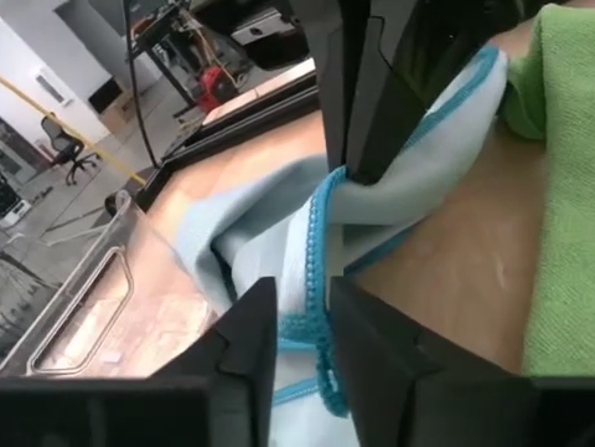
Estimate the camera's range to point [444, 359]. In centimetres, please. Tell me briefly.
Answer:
Maybe 6.4 cm.
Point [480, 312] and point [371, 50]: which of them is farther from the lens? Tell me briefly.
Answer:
Farther: point [480, 312]
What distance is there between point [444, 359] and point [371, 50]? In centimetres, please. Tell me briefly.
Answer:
Close to 9.9 cm.
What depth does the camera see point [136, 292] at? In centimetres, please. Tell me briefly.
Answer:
Maybe 39.0 cm.
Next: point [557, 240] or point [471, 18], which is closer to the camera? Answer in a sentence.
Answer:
I'd say point [471, 18].
